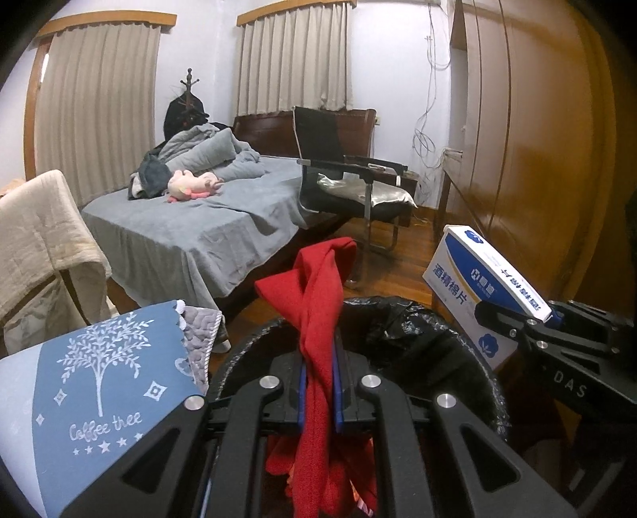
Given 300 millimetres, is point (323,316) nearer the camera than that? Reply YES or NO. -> YES
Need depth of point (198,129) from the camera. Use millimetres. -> It's about 1293 millimetres away.
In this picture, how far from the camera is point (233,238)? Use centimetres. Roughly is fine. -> 91 centimetres.
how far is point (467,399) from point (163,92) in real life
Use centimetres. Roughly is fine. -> It comes to 341 centimetres.
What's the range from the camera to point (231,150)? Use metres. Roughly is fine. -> The depth is 1.41 metres.
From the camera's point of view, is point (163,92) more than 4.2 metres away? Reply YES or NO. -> NO
